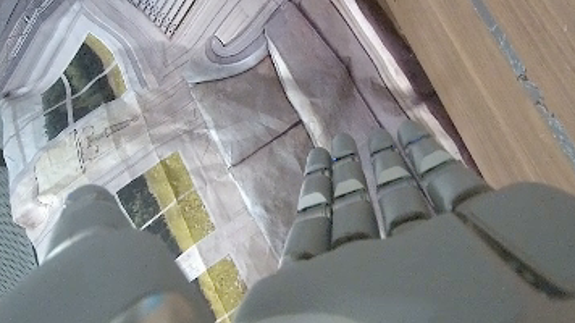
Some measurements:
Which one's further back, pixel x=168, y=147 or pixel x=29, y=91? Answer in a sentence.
Of the pair pixel x=168, y=147 and pixel x=29, y=91, the one farther out is pixel x=29, y=91.
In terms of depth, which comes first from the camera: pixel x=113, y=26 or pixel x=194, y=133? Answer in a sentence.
Looking at pixel x=113, y=26 and pixel x=194, y=133, what sits nearer the lens is pixel x=194, y=133.
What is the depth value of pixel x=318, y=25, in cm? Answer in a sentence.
The distance from the camera to pixel x=318, y=25 is 63.4 centimetres.
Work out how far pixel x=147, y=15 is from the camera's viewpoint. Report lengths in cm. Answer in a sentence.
The distance from the camera to pixel x=147, y=15 is 72.5 centimetres.
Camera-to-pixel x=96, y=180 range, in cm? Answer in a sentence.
In camera coordinates, pixel x=96, y=180 has a depth of 64.8 centimetres.
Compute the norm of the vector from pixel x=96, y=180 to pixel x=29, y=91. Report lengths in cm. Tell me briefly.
Straight-line distance, pixel x=96, y=180 to pixel x=29, y=91: 33.8 centimetres.
